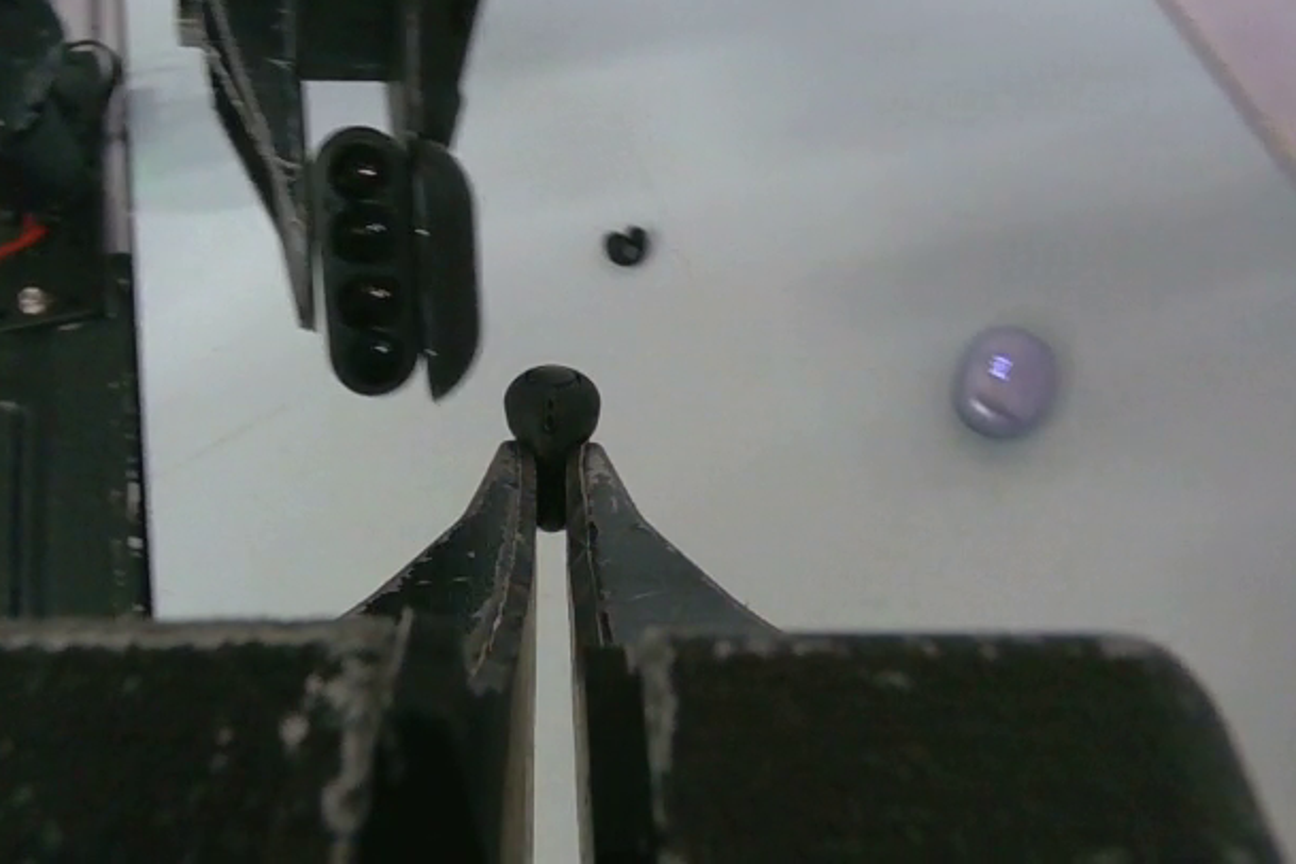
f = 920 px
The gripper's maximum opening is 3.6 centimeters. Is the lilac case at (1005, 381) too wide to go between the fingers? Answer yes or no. Yes
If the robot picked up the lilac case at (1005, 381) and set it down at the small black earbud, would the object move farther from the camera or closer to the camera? Closer
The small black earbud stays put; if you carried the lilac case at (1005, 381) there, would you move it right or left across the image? Left
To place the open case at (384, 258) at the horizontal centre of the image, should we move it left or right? Right
